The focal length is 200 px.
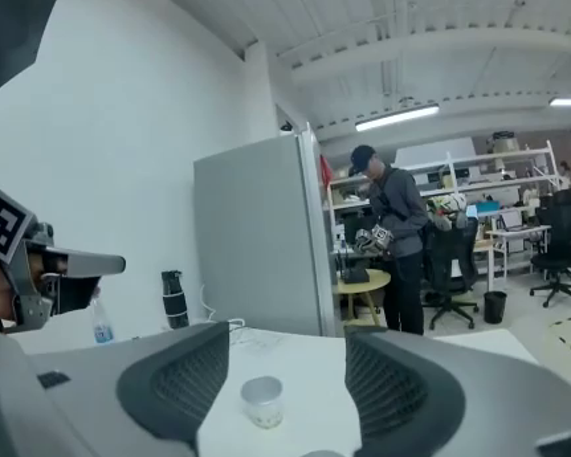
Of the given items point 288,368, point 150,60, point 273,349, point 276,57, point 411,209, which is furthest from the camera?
point 276,57

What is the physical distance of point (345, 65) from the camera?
1713mm

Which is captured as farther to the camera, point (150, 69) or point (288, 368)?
point (150, 69)

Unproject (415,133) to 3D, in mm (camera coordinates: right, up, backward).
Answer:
(2315, 1699, -3015)

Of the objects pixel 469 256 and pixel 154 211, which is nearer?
pixel 154 211

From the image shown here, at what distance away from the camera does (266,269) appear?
772mm

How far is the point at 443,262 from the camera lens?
1.585 metres

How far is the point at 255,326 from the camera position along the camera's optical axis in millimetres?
796

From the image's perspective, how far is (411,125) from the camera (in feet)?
9.934

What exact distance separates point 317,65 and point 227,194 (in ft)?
6.556

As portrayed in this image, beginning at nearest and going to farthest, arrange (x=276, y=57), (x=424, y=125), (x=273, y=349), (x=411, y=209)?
(x=273, y=349) < (x=411, y=209) < (x=276, y=57) < (x=424, y=125)

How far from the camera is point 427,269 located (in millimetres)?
1754

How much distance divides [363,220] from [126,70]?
124.36 inches

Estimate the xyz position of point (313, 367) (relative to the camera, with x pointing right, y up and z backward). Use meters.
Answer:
(0.073, -0.364, -0.461)

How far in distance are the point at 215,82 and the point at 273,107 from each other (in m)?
0.481

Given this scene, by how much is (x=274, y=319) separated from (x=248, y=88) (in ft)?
5.814

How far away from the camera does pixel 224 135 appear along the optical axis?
124.4 cm

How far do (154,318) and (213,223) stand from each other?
0.478 metres

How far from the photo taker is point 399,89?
2.279 m

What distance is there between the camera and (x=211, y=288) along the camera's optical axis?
856mm

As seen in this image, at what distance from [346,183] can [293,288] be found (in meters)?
2.985

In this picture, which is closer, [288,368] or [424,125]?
[288,368]

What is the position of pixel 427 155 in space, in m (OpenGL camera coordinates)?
(2.695, 1.384, -3.231)
